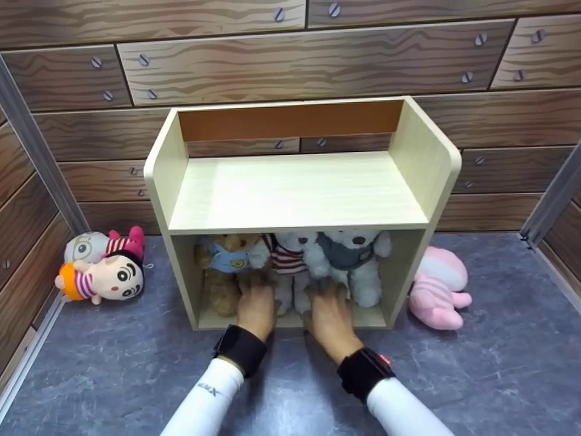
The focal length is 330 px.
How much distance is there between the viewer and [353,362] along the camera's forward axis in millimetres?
512

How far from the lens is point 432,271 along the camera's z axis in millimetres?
729

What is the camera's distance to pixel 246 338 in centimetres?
52.0

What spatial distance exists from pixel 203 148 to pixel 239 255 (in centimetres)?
25.6

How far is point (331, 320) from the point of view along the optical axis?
576 mm

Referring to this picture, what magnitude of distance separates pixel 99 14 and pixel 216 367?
62.9 cm

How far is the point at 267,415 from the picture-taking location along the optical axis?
56.9cm

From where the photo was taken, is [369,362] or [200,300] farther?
[200,300]

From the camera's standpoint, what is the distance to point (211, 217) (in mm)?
500

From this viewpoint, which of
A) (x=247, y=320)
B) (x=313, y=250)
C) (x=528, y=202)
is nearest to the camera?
(x=247, y=320)

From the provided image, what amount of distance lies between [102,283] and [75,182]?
295 mm

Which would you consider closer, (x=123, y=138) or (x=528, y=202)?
(x=123, y=138)

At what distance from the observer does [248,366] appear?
0.511m

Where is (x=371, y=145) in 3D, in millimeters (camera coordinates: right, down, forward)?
(175, -160, 751)

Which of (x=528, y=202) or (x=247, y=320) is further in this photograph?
(x=528, y=202)

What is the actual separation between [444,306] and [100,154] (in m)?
0.806

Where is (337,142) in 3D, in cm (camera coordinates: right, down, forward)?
(10.2, -16.8, 74.5)

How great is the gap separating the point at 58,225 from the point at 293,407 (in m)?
0.709

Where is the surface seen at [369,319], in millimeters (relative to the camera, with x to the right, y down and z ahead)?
(157, 206, 702)

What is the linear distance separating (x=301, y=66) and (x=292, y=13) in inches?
3.54

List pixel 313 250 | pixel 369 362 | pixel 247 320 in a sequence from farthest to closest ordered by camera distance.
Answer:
pixel 313 250 → pixel 247 320 → pixel 369 362

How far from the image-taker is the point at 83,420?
1.766 feet

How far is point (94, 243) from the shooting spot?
74.0 centimetres
